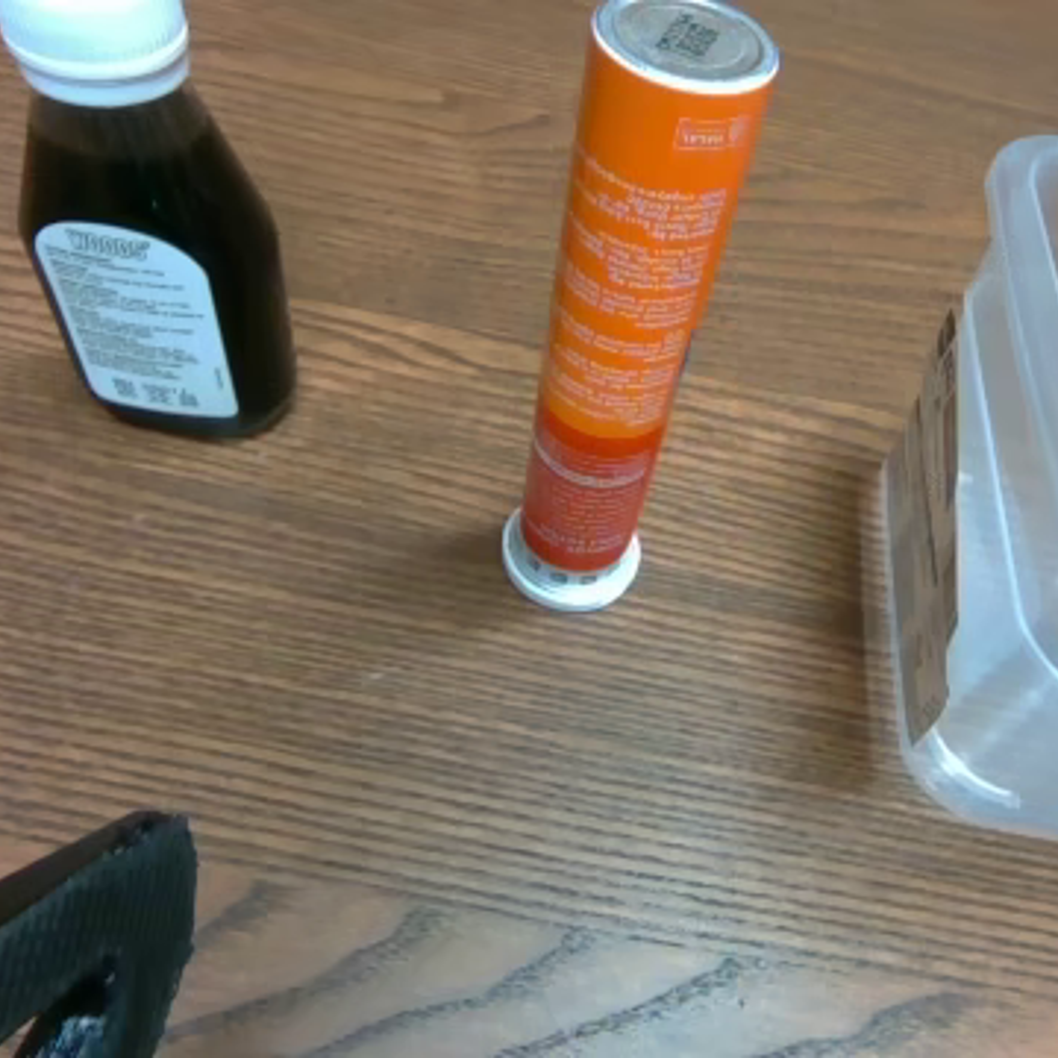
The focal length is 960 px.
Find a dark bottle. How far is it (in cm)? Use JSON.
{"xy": [151, 233], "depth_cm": 19.0}
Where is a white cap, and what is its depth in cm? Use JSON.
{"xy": [98, 48], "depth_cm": 16.3}
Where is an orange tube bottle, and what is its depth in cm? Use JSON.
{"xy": [680, 57], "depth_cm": 13.1}
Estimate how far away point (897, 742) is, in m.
0.231
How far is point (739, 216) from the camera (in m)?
0.342
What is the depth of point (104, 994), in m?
0.082
